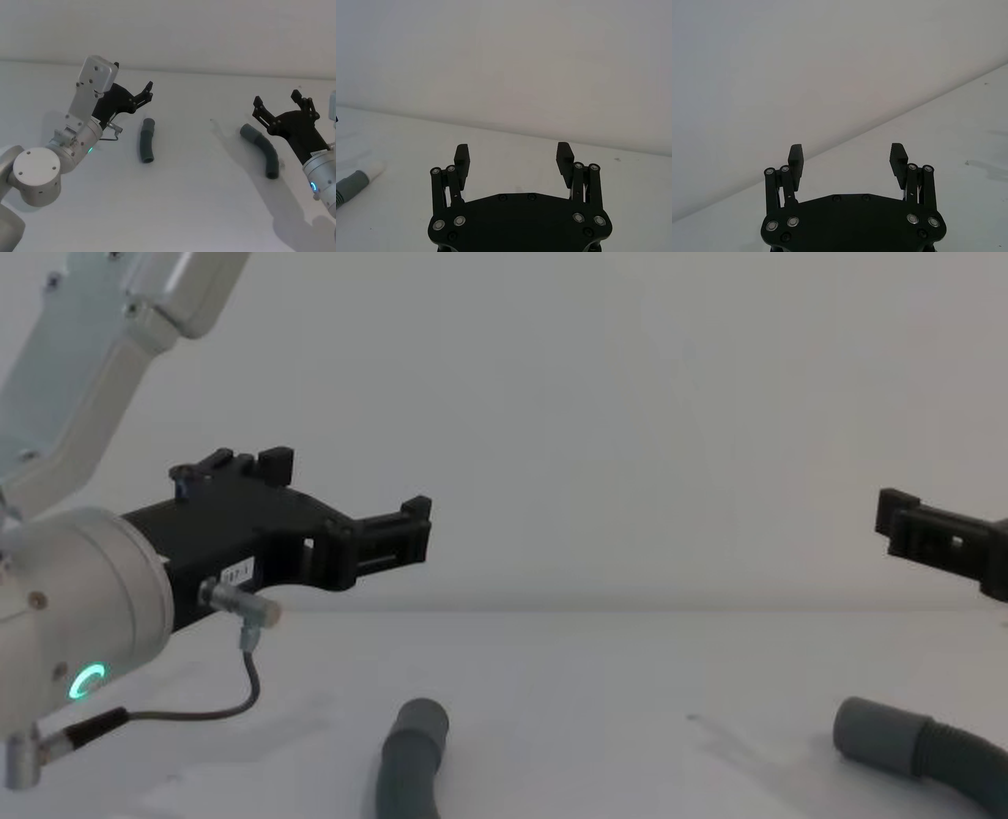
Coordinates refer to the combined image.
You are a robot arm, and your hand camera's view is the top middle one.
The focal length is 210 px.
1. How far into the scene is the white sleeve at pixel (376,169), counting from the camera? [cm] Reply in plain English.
From the viewpoint of this photo, the white sleeve at pixel (376,169) is 30.8 centimeters away.
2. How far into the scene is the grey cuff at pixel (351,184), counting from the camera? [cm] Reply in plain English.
From the viewpoint of this photo, the grey cuff at pixel (351,184) is 26.2 centimeters away.
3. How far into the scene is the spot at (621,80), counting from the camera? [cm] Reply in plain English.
From the viewpoint of this photo, the spot at (621,80) is 34.7 centimeters away.
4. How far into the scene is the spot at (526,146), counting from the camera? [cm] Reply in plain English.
From the viewpoint of this photo, the spot at (526,146) is 37.2 centimeters away.
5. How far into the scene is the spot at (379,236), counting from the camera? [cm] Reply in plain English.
From the viewpoint of this photo, the spot at (379,236) is 22.7 centimeters away.
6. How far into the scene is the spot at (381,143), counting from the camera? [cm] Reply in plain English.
From the viewpoint of this photo, the spot at (381,143) is 36.0 centimeters away.
